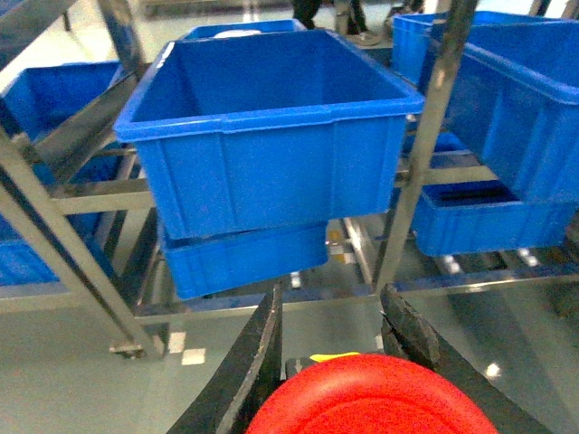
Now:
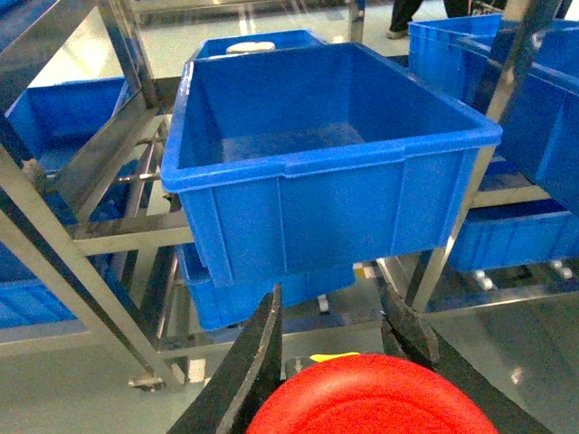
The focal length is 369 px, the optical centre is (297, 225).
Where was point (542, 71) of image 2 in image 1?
[486, 56]
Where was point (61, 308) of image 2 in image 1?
[45, 269]
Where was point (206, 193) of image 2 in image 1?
[155, 144]
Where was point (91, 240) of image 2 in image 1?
[69, 199]
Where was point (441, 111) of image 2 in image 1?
[383, 86]
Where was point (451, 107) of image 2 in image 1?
[389, 81]
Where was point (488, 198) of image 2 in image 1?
[440, 176]
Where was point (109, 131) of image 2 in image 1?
[97, 107]
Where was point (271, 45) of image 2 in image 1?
[257, 32]
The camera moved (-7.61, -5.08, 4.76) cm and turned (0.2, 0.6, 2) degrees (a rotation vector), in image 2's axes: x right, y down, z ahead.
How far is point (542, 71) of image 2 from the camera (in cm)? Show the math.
Match in image 1: (486, 56)
Lens distortion: small
Corrected for the turn = (486, 56) rotated by (-0.2, -0.6, -2) degrees = (475, 52)
Parallax in x = 475 - 542 = -67 px
Pixels from centre = 475 - 297 = 178 px
Depth = (focal length × move right - pixels from centre × move ahead) / parallax = (369 × (-7.61) - 178 × 4.76) / (-67) = (-2808.09 - 847.28) / (-67) = -3655.37 / (-67) = 54.6 cm
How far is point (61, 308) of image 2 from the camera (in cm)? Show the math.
Match in image 1: (45, 269)
Lens distortion: small
Corrected for the turn = (45, 269) rotated by (-0.2, -0.6, -2) degrees = (41, 280)
Parallax in y = 280 - 308 = -28 px
Pixels from centre = 280 - 225 = 55 px
Depth = (focal length × move down - pixels from centre × move ahead) / parallax = (369 × (-5.08) - 55 × 4.76) / (-28) = (-1874.52 - 261.8) / (-28) = -2136.32 / (-28) = 76.3 cm
